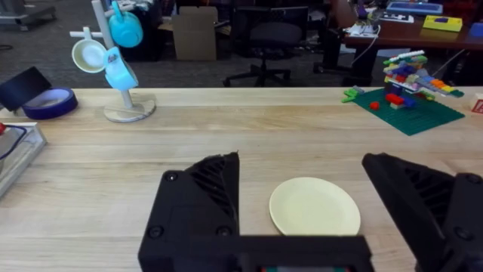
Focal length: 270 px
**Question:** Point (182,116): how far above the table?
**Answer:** about 0.000 metres

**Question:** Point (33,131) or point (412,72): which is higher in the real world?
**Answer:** point (412,72)

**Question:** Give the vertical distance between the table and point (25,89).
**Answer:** about 0.055 metres

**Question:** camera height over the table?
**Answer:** about 0.295 metres

